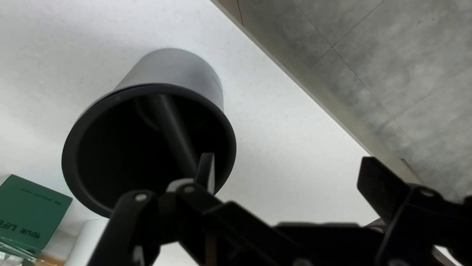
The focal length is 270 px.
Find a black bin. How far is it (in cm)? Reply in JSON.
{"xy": [121, 162], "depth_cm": 35.6}
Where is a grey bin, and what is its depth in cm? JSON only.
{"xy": [176, 66], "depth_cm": 31.9}
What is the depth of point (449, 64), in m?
1.369
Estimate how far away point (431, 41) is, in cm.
130.4
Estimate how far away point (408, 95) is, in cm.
146.1
